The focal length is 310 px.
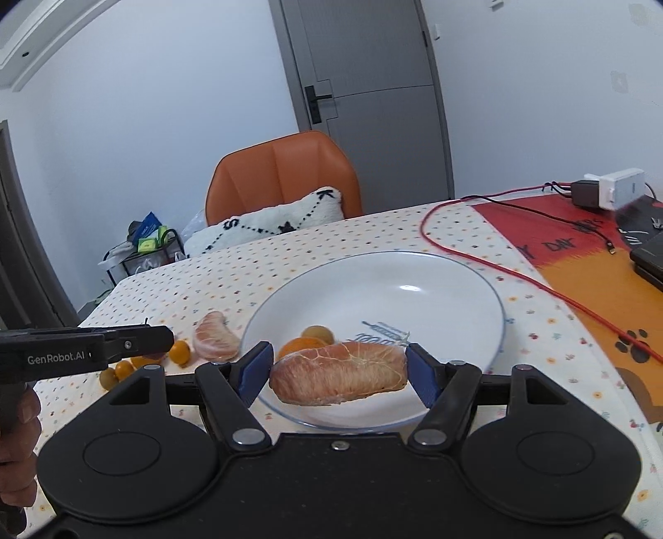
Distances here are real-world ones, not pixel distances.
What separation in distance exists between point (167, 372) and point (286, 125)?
1.740 metres

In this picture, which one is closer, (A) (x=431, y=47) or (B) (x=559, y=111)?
(B) (x=559, y=111)

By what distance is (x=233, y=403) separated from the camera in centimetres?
6.9

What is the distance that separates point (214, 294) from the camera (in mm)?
413

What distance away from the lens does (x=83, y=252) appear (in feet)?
6.497

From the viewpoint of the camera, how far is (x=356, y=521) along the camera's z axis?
0.036 metres

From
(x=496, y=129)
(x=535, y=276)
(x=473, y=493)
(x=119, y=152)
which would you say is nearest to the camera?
(x=473, y=493)

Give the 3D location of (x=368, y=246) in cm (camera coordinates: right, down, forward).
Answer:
(3.9, -4.0, 44.3)

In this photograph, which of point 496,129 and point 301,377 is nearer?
point 301,377

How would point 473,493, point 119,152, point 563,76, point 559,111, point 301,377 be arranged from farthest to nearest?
1. point 119,152
2. point 559,111
3. point 563,76
4. point 301,377
5. point 473,493

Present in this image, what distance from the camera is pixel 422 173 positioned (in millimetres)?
1866

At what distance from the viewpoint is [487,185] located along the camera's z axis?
54.04 inches

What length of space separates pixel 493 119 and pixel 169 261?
6.776ft

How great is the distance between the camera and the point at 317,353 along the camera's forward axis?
12.9 cm

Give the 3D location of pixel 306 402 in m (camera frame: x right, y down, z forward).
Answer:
(-0.015, 0.054, 0.123)

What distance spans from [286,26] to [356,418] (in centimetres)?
198.9

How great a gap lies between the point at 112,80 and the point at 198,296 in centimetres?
218.6

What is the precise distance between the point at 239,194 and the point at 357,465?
0.983 m

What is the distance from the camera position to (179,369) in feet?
0.927

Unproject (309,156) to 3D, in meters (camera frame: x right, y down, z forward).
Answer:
(-0.098, -0.371, 0.923)

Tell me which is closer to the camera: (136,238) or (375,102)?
(375,102)

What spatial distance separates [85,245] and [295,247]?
2.555 m

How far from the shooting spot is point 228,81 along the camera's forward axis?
1531 millimetres
